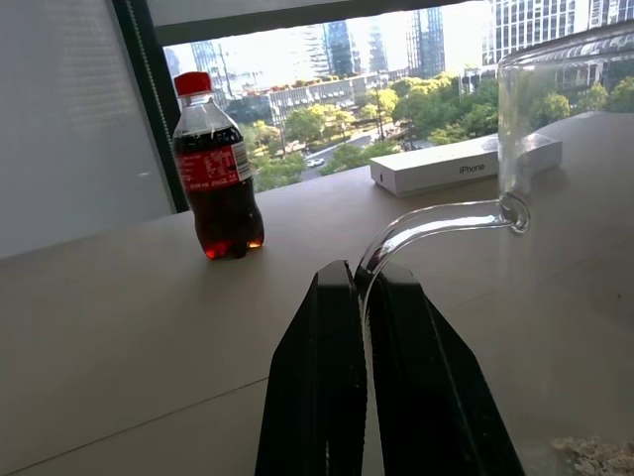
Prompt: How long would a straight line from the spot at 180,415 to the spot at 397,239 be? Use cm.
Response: 14.3cm

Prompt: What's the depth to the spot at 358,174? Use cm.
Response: 56.9cm

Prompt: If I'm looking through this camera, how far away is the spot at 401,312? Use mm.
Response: 71mm

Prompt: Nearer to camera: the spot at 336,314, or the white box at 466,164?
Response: the spot at 336,314

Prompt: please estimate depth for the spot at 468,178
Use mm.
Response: 444mm

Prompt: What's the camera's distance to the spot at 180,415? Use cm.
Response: 17.5cm

